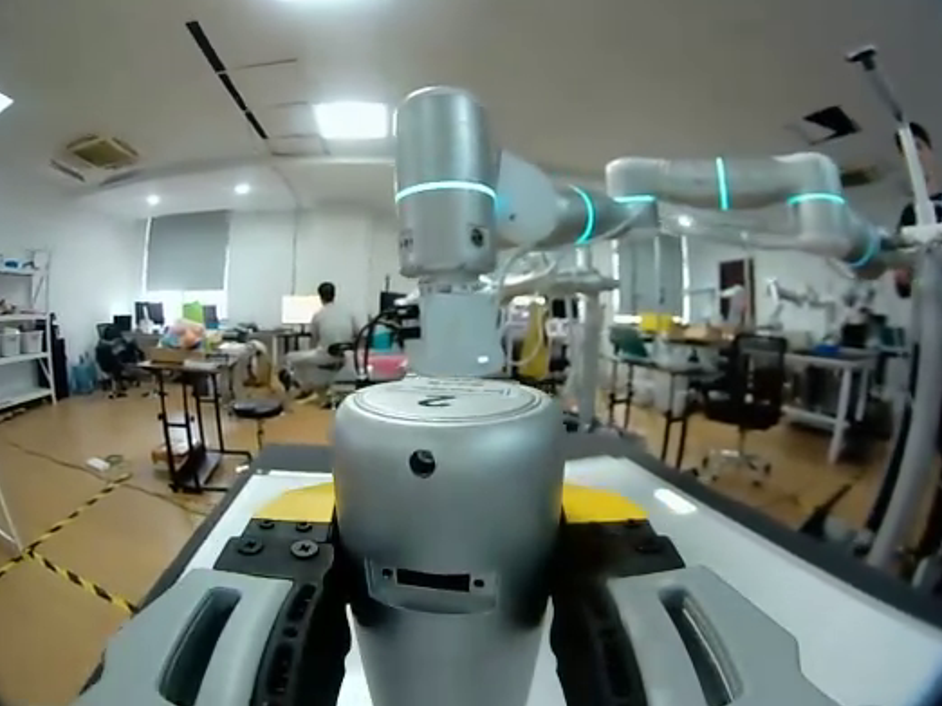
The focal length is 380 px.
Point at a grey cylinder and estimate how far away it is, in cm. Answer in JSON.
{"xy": [444, 150], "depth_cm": 32.3}
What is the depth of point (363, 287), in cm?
484.9
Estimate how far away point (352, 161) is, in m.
3.548
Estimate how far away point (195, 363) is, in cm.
159.9
